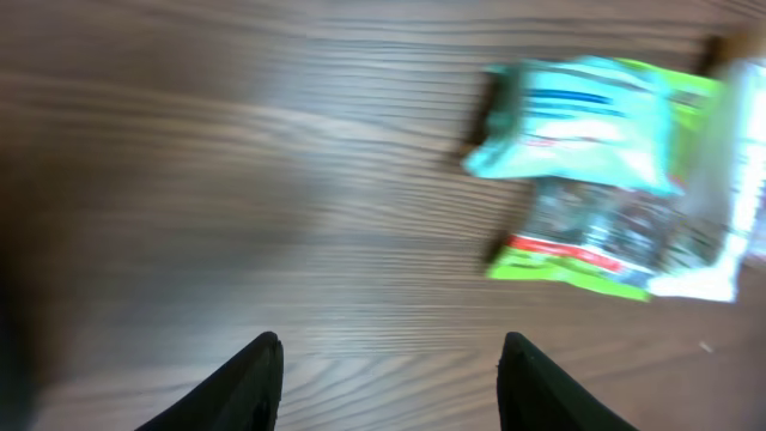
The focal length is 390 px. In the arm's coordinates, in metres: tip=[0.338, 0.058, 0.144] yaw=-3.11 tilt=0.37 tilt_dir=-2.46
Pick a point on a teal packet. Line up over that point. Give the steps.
Teal packet: at (578, 121)
Where the gripper would land: (307, 214)
Offset right in the image: about 0.146 m
Offset up in the image: about 0.058 m
Image right, in the arm's axes = (cos(yaw), sin(yaw)) = (cos(-3.11), sin(-3.11)) = (-1.000, -0.032)
Image up, in the arm's axes = (-sin(yaw), cos(yaw)) = (0.032, -1.000)
Move = offset right * image right + offset up * image up = 0.146 * (-1.000, -0.032) + 0.058 * (0.032, -1.000) = (-0.144, -0.063) m
Target = tip + move = (0.338, 0.058) + (-0.144, -0.063) = (0.194, -0.005) m
Length of the move = sqrt((-0.144)^2 + (-0.063)^2) = 0.157 m
Already lined up (within 0.02 m)? 0.157 >= 0.02, so no
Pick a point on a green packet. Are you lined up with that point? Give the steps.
Green packet: at (589, 243)
Where the gripper would land: (307, 214)
Offset right in the image: about 0.193 m
Offset up in the image: about -0.025 m
Image right, in the arm's axes = (cos(yaw), sin(yaw)) = (cos(-3.11), sin(-3.11)) = (-1.000, -0.032)
Image up, in the arm's axes = (-sin(yaw), cos(yaw)) = (0.032, -1.000)
Move = offset right * image right + offset up * image up = 0.193 * (-1.000, -0.032) + (-0.025) * (0.032, -1.000) = (-0.194, 0.019) m
Target = tip + move = (0.338, 0.058) + (-0.194, 0.019) = (0.144, 0.077) m
Length of the move = sqrt((-0.194)^2 + 0.019^2) = 0.195 m
Lined up (within 0.02 m)? 0.195 >= 0.02, so no
